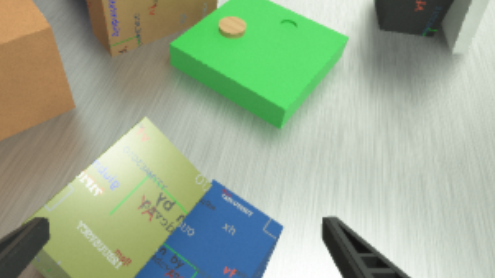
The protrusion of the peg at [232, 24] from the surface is 6 mm.
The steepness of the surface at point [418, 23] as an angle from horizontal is 90°.
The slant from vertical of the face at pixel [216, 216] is 90°.
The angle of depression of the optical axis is 53°.
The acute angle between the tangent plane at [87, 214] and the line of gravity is 63°.
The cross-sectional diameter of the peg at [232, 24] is 25 mm.
